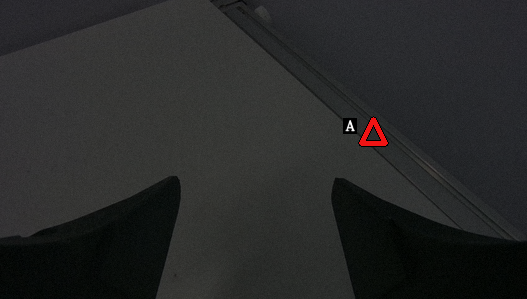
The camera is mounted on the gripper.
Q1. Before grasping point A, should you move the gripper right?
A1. yes

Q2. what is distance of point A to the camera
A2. It's 300 mm away.

